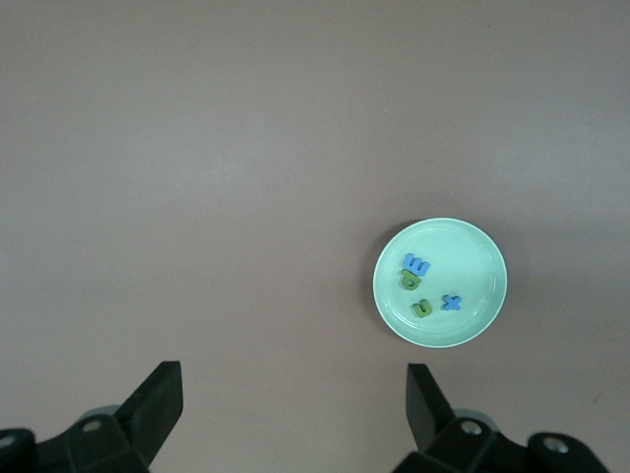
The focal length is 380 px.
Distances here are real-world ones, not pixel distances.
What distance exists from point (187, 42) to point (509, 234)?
569 millimetres

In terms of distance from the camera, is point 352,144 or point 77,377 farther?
point 77,377

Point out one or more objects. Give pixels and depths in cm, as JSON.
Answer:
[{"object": "green plate", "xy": [473, 262], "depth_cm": 58.5}]

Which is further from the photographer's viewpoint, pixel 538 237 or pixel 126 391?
pixel 126 391

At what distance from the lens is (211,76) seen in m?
0.575

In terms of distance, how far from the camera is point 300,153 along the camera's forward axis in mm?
583

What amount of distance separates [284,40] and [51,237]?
48.9 centimetres

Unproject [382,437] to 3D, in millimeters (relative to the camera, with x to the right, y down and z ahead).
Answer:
(108, 329, 636)

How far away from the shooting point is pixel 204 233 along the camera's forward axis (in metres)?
0.607

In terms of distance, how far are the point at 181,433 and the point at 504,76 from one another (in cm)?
77.2

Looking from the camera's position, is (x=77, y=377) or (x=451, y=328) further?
(x=77, y=377)

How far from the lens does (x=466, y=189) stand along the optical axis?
22.78 inches

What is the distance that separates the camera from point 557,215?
0.576 m

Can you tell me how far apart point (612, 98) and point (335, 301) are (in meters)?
0.507

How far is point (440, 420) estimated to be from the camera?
114 millimetres

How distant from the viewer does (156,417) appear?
127mm

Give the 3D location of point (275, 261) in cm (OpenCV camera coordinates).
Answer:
(-6.8, 3.3, 60.8)

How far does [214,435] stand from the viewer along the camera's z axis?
651 mm
